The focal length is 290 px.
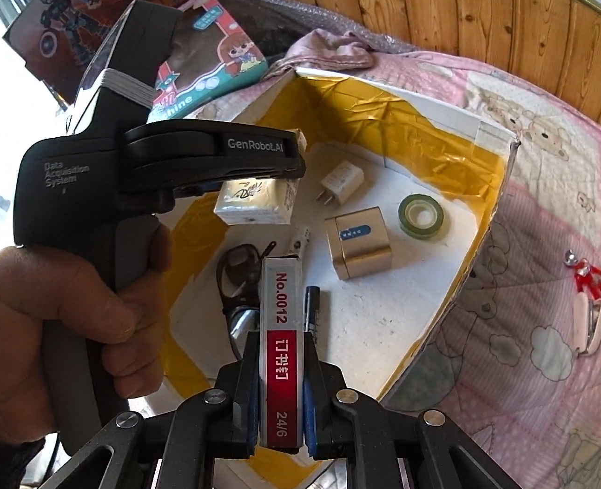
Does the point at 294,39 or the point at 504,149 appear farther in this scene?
the point at 294,39

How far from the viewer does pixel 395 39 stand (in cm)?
42.1

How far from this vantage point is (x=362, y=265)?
25.6 centimetres

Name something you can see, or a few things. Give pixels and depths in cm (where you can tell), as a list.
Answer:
- square gold metal tin (361, 248): 24.3 cm
- black marker pen (312, 302): 27.2 cm
- sunglasses (236, 265): 30.8 cm
- white stapler (588, 325)
- white plug charger (338, 181): 31.4 cm

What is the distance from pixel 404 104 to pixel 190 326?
31.3 cm

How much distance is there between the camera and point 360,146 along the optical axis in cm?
32.0

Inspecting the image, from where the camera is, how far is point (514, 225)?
0.831ft

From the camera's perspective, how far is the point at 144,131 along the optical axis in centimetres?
7.9

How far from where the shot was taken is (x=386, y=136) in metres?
0.279

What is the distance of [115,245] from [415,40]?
0.570 m

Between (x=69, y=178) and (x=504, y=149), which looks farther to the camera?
(x=504, y=149)

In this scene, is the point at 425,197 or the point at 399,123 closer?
the point at 399,123

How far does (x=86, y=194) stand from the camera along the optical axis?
7.7 cm

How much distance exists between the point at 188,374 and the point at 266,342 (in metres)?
0.203

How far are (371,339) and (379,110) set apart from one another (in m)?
0.217

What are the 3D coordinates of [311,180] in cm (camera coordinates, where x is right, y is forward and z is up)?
(1.3, 33.9, 7.7)

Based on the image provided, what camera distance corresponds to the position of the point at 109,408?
3.61 inches

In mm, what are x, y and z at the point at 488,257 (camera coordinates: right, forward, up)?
(194, 249, -10)
